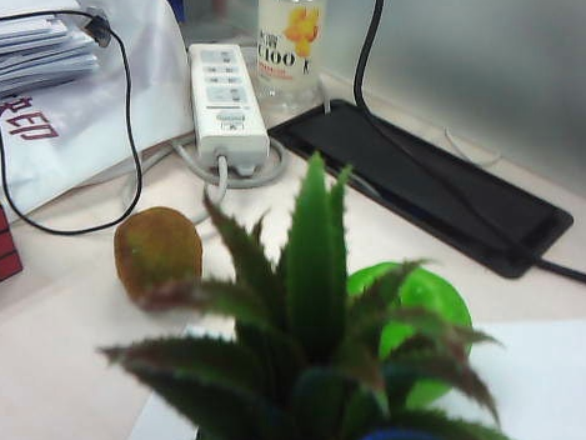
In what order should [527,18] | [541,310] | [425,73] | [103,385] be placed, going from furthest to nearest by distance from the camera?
1. [425,73]
2. [527,18]
3. [541,310]
4. [103,385]

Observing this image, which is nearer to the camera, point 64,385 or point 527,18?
point 64,385

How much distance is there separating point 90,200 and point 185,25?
351 mm

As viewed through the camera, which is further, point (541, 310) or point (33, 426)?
point (541, 310)

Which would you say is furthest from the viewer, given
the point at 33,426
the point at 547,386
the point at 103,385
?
the point at 547,386

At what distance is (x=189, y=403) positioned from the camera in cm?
11.8

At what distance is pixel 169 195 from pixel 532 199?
1.011 ft

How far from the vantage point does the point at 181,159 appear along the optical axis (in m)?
0.504

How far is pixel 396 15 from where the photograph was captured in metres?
0.573

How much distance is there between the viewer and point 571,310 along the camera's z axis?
0.403 m

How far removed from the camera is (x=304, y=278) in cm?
11.4

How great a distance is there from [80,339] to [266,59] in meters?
0.326

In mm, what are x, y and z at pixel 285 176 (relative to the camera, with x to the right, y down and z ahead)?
(-7, -38, 498)

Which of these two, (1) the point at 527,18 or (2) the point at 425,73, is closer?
(1) the point at 527,18

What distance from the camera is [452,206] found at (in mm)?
475

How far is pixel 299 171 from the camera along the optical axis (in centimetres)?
50.6

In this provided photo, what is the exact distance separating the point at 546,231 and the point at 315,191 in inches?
16.08

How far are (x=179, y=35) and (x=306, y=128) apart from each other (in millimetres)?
149

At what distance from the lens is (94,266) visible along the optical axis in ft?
1.300

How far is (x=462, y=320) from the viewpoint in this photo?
30.1cm

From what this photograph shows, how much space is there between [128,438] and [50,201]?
219 millimetres

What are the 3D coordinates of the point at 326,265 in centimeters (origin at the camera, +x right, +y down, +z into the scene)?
(0.7, 0.9, 11.1)

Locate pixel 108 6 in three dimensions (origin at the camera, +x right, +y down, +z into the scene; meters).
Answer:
(-0.184, -0.211, 0.573)
